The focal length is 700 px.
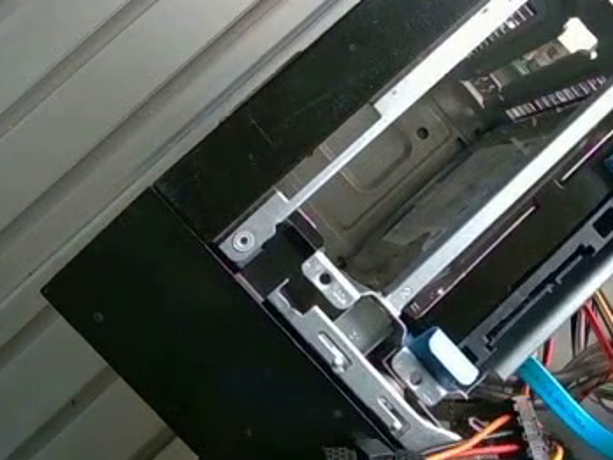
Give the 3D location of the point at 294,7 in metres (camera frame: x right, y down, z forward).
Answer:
(-0.006, -0.109, 0.336)

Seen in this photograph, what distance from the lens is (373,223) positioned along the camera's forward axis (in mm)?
338

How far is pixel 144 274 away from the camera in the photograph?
0.526ft

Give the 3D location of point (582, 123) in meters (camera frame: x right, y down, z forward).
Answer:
(0.076, -0.029, 0.188)

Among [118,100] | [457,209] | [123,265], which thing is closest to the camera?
[123,265]

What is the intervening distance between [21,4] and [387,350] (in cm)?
24.9

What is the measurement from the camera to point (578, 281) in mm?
195

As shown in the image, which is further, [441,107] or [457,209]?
[441,107]

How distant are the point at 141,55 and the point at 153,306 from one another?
0.663 feet

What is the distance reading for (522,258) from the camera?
190 millimetres

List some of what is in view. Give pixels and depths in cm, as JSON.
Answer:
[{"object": "disk", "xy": [569, 255], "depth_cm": 19.1}]

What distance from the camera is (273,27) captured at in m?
0.34

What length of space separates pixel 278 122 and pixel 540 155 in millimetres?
75

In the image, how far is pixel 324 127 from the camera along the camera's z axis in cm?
16.3

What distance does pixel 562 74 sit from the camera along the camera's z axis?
0.25m

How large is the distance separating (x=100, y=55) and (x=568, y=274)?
23.7 cm

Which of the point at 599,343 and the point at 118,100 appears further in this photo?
the point at 118,100

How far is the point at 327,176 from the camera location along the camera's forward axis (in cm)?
16.9
